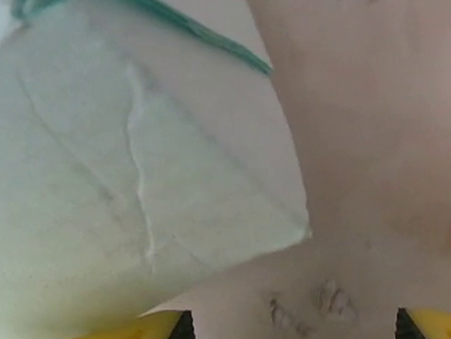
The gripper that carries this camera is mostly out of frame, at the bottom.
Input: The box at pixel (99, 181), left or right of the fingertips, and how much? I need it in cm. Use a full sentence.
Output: The side offset from the fingertips to the box at pixel (99, 181) works out to 2.3cm to the left.
